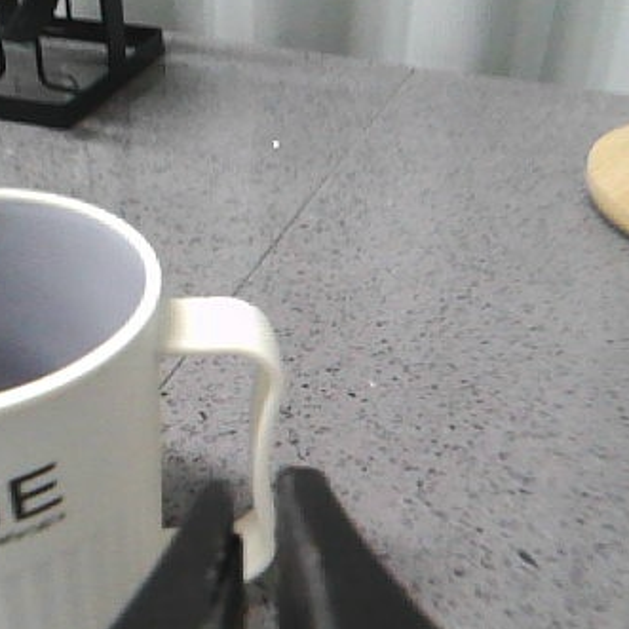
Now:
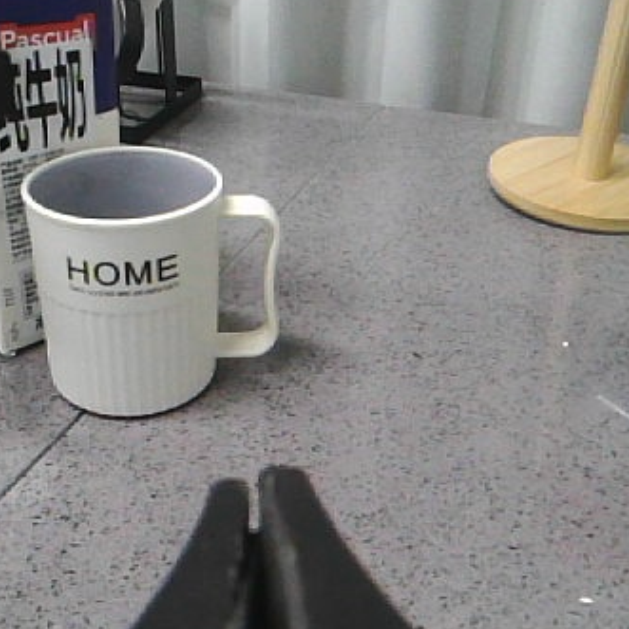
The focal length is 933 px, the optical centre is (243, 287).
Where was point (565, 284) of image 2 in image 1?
out of view
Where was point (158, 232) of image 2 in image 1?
[7, 429]
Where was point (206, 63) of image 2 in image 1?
[169, 6]
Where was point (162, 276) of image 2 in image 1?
[23, 510]
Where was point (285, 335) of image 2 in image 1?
hidden
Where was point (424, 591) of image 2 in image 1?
out of view
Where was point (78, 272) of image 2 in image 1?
out of view
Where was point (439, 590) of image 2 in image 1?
out of view
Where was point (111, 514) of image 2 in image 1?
out of view
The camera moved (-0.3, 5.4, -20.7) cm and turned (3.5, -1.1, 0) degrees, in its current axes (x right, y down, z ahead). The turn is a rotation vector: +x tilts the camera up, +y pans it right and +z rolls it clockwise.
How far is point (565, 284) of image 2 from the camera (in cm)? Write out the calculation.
In image 1: out of view, so can't triangulate
Estimated depth ~ 51.2 cm
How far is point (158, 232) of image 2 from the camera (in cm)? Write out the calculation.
In image 1: (7, 429)
Lens distortion: small
With the camera's turn undone = (7, 429) rotated by (-3.5, 1.1, 0) degrees = (23, 487)
Shift in y = 487 - 232 = 255 px
Pixels from centre = 487 - 287 = 200 px
Depth = (focal length * move down - pixels from centre * move ahead) / shift = (933 * 5.4 - 200 * (-20.7)) / 255 = (5038.2 - (-4140)) / 255 = 9178.2 / 255 = 36.0 cm
